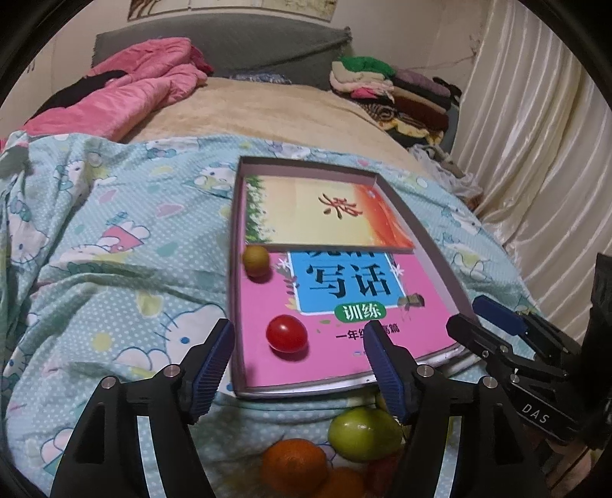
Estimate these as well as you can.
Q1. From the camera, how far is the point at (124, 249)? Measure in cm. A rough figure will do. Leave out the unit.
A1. 18

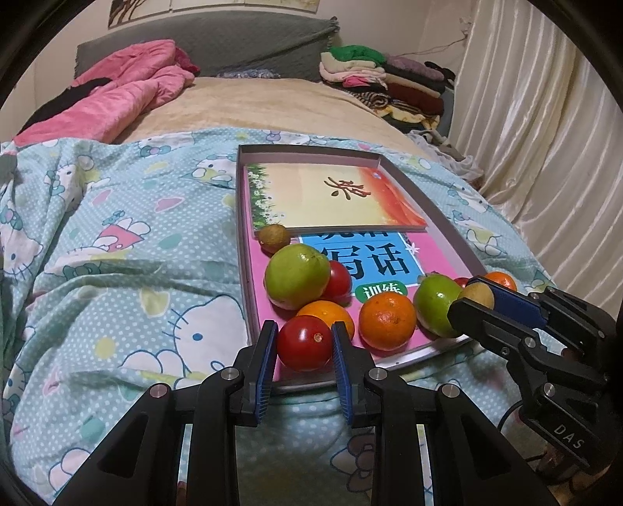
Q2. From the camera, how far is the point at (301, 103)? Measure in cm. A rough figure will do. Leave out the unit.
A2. 67

